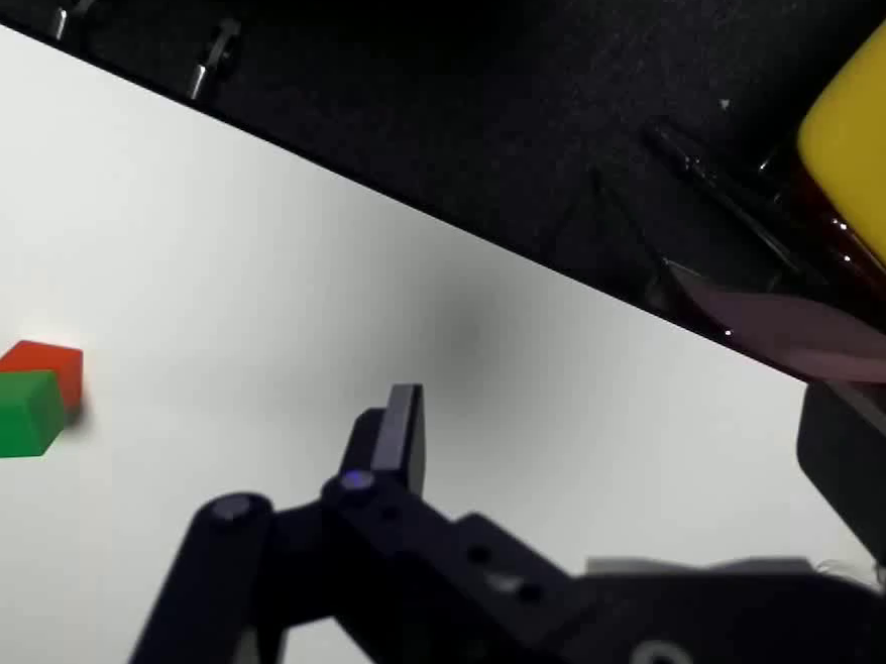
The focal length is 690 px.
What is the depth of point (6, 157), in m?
0.52
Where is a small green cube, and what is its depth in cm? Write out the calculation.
Pixel: (10, 409)
Edge pixels: (8, 373), (13, 456)
Size in pixels = √((13 − 8)² + (456 − 373)²) = 83 px
True size ≈ 6.5 cm
Distance = focal length × true size ÷ size in pixels = 690 × 6.5 ÷ 83 = 54.0 cm
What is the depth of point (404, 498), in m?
0.11
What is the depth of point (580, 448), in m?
0.69
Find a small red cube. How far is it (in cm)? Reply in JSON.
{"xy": [32, 356], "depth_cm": 57.1}
